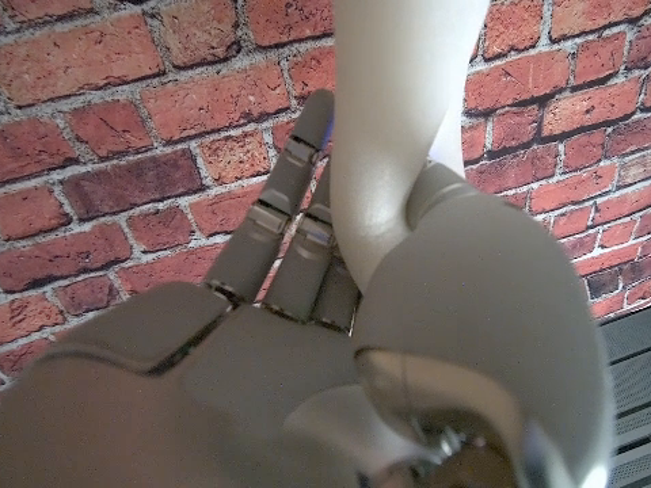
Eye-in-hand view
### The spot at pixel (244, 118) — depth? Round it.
roughly 0.43 metres

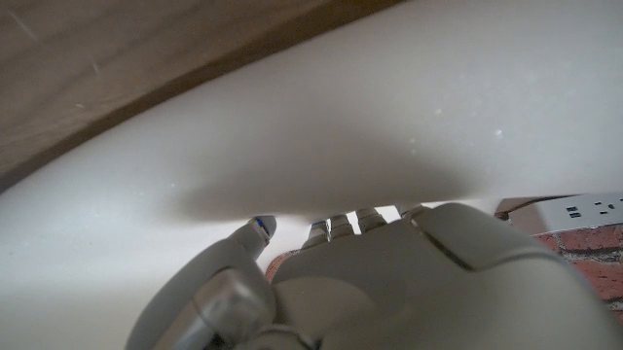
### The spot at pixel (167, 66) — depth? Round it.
roughly 0.07 metres

